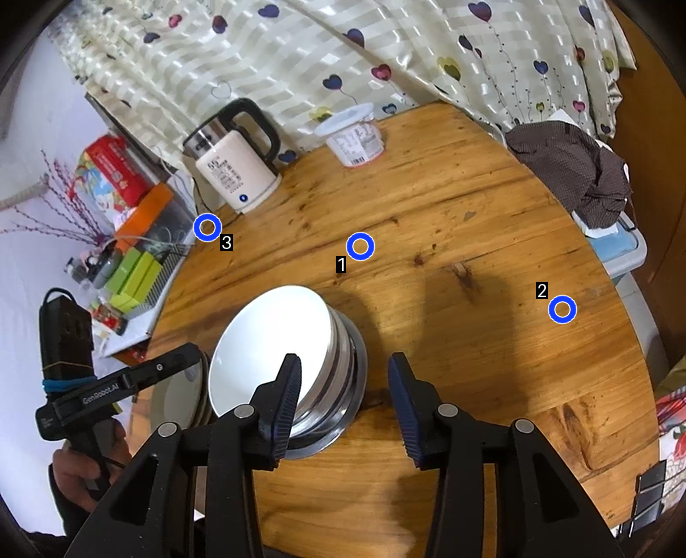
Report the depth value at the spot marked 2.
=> About 151 mm
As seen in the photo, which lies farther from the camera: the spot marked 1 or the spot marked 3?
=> The spot marked 3
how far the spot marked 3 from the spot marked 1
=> About 608 mm
